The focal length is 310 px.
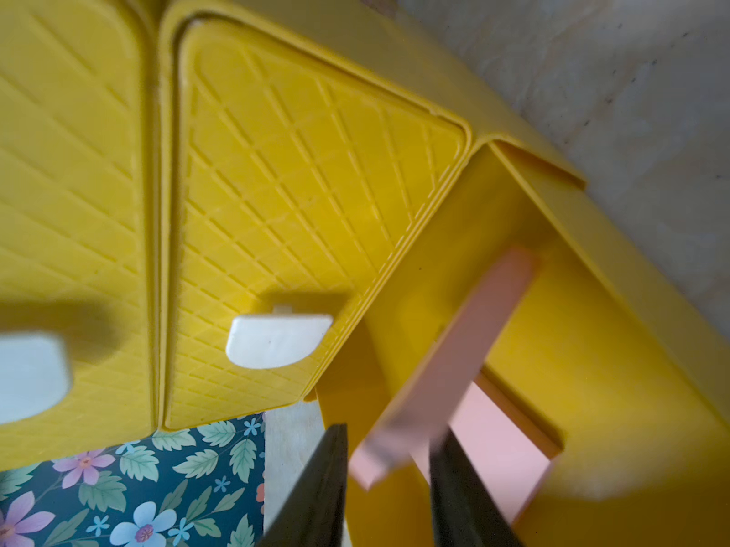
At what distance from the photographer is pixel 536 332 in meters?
0.145

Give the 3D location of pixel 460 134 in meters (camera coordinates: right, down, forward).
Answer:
(0.028, -0.037, 0.086)

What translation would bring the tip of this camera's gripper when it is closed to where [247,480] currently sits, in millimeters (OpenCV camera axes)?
(-250, 357, 569)

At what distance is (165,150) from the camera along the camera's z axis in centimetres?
6.3

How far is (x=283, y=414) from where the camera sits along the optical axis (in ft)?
1.620

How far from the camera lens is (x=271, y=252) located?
0.092 metres

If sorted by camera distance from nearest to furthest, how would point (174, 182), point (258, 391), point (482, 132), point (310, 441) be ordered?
point (174, 182) < point (482, 132) < point (258, 391) < point (310, 441)

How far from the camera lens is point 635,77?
0.117 meters

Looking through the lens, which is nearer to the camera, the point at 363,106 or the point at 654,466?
the point at 363,106

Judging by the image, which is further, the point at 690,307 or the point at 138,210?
the point at 690,307

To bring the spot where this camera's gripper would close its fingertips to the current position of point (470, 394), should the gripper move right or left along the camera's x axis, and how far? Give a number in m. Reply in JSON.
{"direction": "right", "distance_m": 0.053}

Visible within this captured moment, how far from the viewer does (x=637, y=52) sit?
0.117 m

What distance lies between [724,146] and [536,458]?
5.16 inches

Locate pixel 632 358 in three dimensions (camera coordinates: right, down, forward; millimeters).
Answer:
(103, 31, 114)

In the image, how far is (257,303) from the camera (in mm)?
108

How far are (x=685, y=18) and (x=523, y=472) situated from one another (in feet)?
0.601

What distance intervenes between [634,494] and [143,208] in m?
0.184

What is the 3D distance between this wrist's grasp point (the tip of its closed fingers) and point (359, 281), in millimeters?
52

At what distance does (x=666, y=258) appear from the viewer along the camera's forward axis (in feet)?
0.353

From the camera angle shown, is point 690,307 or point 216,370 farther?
point 216,370

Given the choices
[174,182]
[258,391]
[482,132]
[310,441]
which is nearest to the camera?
[174,182]

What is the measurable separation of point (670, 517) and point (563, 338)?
64mm

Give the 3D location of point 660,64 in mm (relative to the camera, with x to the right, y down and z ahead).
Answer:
(114, -75, 110)

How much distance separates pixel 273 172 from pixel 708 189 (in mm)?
142

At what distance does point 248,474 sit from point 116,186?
2.478 feet

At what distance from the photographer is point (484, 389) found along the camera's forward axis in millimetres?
159

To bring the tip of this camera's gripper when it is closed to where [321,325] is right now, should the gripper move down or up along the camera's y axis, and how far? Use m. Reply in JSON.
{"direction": "up", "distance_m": 0.030}
